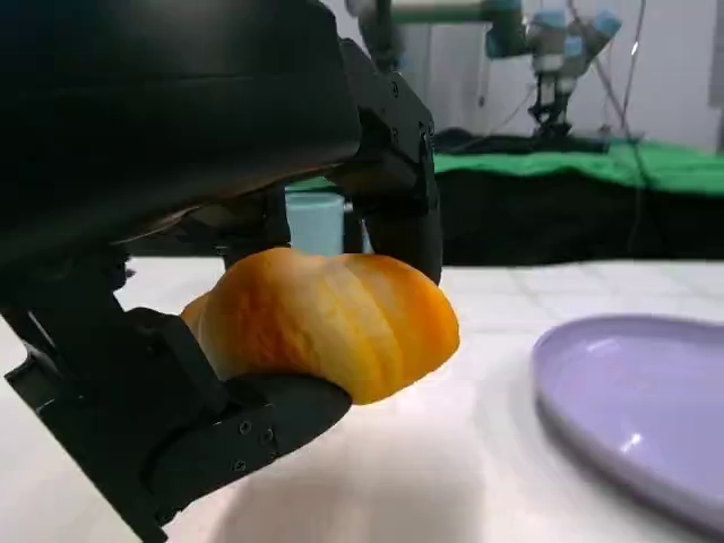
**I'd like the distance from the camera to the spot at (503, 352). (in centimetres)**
33.4

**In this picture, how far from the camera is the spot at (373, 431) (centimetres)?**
24.5

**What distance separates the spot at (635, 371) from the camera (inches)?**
11.1

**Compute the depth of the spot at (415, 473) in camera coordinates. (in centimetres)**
21.5

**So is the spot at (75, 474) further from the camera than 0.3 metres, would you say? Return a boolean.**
false

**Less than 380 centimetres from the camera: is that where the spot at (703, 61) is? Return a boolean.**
true

